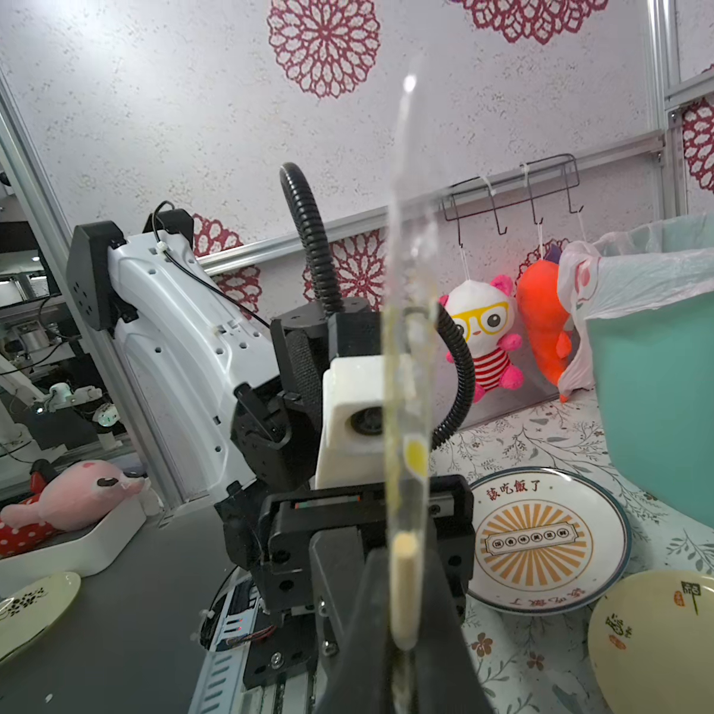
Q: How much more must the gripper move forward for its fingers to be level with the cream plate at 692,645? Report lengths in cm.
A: approx. 12.0 cm
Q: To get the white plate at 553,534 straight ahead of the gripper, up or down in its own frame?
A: down
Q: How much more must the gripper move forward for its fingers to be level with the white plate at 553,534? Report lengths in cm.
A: approx. 24.7 cm
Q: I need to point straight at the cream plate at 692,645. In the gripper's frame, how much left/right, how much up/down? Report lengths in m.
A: right by 0.222 m, down by 0.242 m
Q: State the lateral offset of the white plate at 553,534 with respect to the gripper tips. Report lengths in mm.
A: right by 162 mm
